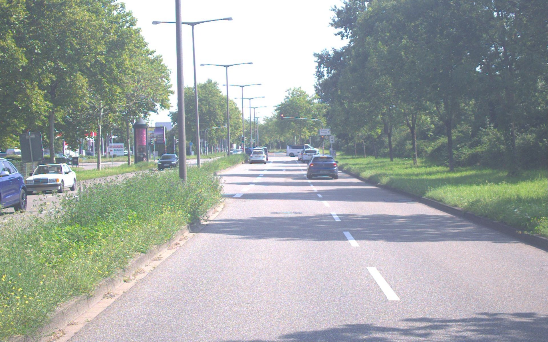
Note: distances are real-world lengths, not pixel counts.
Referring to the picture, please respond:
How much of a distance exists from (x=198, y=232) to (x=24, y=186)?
390 inches

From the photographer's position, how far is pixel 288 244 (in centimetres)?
1631

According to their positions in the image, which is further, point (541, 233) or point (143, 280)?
point (541, 233)

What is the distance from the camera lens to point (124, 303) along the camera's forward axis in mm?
9808

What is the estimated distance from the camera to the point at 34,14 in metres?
42.8

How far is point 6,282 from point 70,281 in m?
0.70

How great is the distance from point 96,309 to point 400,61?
42.1m

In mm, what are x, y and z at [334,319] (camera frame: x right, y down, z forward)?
(580, 1392, 9025)

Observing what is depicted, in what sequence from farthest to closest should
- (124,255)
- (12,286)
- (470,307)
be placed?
1. (124,255)
2. (470,307)
3. (12,286)

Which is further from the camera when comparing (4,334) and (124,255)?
(124,255)

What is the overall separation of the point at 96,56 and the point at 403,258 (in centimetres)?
4767

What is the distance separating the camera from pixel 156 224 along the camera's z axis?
15.1m

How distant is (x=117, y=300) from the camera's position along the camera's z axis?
9997 millimetres

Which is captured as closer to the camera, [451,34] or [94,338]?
[94,338]

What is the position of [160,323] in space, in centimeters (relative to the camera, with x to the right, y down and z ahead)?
(-99, 137, 862)

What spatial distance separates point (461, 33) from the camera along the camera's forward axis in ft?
114

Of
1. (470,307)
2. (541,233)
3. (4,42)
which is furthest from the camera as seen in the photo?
(4,42)

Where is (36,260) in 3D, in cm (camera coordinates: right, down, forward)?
(-210, 82, 869)

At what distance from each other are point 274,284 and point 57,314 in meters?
3.91

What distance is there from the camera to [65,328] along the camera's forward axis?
8248 millimetres

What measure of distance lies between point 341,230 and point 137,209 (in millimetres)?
4630

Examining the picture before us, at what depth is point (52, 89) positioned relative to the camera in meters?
54.0

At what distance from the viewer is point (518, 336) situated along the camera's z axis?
8187 millimetres
